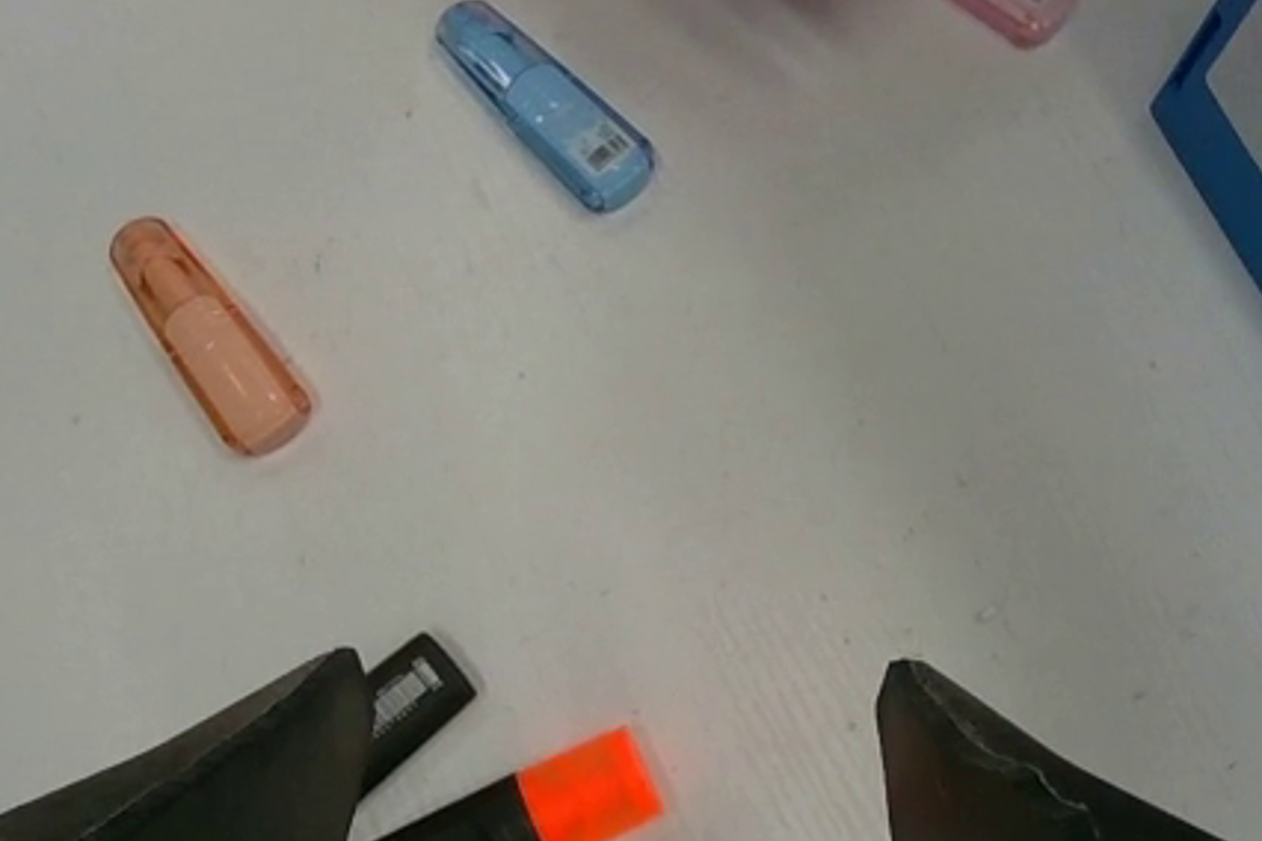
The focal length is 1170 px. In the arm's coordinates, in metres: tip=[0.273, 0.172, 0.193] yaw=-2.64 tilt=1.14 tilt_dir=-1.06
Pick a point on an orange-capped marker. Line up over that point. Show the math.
Orange-capped marker: pixel (555, 809)
Where the gripper would land: (654, 779)
Offset right in the image: about -0.026 m
Offset up in the image: about -0.008 m
Image right, in the arm's axes = (cos(yaw), sin(yaw)) = (cos(-2.64), sin(-2.64)) = (-0.877, -0.481)
Image up, in the arm's axes = (-sin(yaw), cos(yaw)) = (0.481, -0.877)
Move = offset right * image right + offset up * image up = -0.026 * (-0.877, -0.481) + (-0.008) * (0.481, -0.877) = (0.019, 0.020) m
Goal = tip + move = (0.273, 0.172) + (0.019, 0.020) = (0.292, 0.192) m
Distance to move = sqrt(0.019^2 + 0.020^2) = 0.028 m
Lined up to begin with (within 0.02 m)? 0.028 >= 0.02, so no
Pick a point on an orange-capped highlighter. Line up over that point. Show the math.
Orange-capped highlighter: pixel (232, 365)
Where the gripper would land: (654, 779)
Offset right in the image: about -0.124 m
Offset up in the image: about 0.116 m
Image right, in the arm's axes = (cos(yaw), sin(yaw)) = (cos(-2.64), sin(-2.64)) = (-0.877, -0.481)
Image up, in the arm's axes = (-sin(yaw), cos(yaw)) = (0.481, -0.877)
Move = offset right * image right + offset up * image up = -0.124 * (-0.877, -0.481) + 0.116 * (0.481, -0.877) = (0.165, -0.042) m
Goal = tip + move = (0.273, 0.172) + (0.165, -0.042) = (0.438, 0.130) m
Distance to move = sqrt(0.165^2 + (-0.042)^2) = 0.170 m
Lined up to begin with (within 0.02 m)? 0.170 >= 0.02, so no
